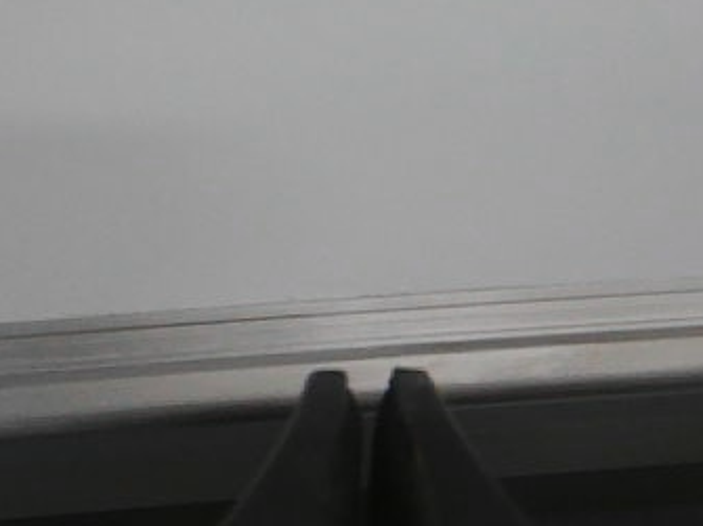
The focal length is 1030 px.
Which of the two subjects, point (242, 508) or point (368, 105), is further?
point (368, 105)

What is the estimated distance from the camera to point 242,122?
7.60 inches

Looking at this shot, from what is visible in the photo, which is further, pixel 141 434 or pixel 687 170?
pixel 687 170

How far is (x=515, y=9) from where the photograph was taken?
0.197 m

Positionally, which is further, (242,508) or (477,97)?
(477,97)

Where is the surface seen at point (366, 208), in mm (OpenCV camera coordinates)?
(3, -10, 194)

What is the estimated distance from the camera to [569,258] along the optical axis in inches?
7.69

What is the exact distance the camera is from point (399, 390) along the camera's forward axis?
0.107 m

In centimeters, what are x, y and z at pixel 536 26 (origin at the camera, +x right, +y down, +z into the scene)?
(3.6, -4.6, 19.7)

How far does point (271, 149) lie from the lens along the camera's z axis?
193 mm

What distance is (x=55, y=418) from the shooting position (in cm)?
14.7

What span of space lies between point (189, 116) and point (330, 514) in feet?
0.395

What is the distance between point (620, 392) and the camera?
163 millimetres

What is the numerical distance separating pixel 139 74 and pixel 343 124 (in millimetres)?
39

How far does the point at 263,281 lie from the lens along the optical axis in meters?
0.192

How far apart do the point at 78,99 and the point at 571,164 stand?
0.307ft

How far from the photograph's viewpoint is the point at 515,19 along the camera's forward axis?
0.645ft

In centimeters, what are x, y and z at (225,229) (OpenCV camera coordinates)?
(-2.3, -0.6, 19.2)

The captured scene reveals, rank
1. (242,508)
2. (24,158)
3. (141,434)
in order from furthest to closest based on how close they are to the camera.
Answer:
(24,158) → (141,434) → (242,508)

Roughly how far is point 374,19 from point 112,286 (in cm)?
7.0

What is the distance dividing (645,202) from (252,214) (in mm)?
74

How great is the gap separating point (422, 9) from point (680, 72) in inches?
2.03

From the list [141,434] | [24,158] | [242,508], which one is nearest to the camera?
[242,508]
